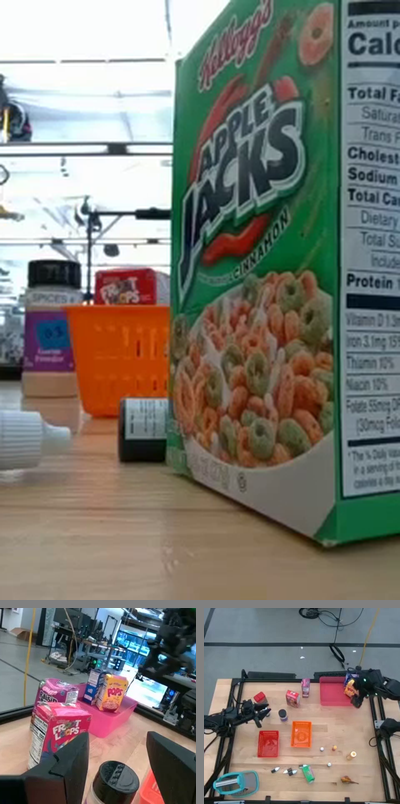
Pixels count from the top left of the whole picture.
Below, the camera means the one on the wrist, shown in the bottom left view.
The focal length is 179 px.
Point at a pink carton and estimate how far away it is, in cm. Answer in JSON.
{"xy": [57, 692], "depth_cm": 33.5}
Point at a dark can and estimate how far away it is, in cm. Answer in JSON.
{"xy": [111, 779], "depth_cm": 15.9}
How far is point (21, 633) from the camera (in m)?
5.766
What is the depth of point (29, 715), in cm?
43.8
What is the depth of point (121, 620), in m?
4.415
